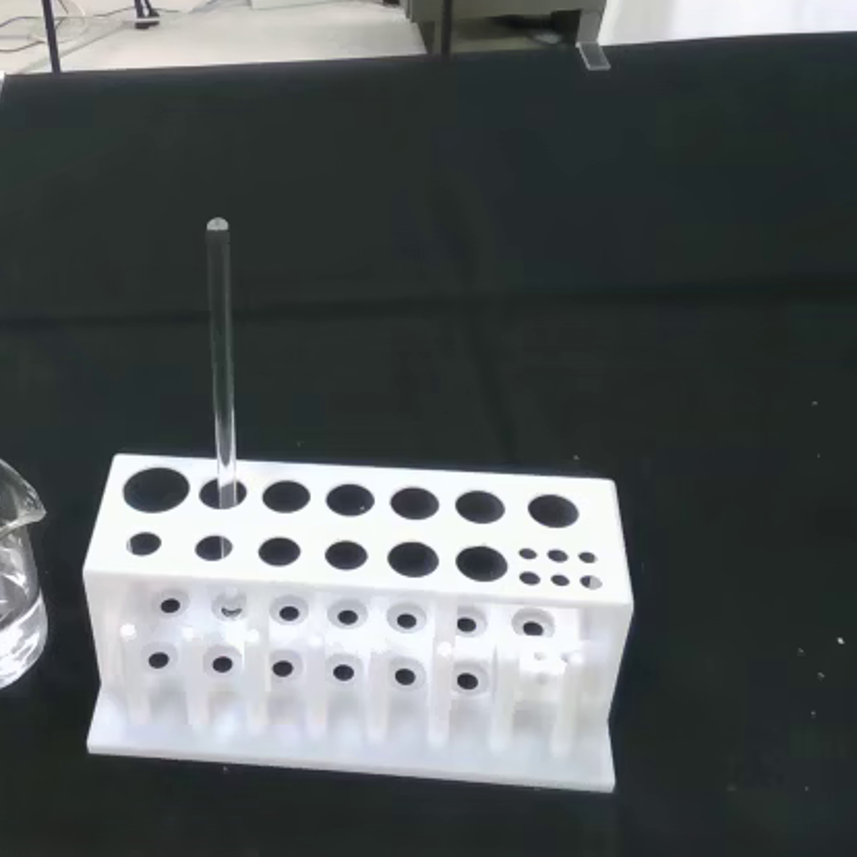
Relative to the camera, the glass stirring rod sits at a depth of 44 cm.
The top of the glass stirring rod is 25 cm above the table.
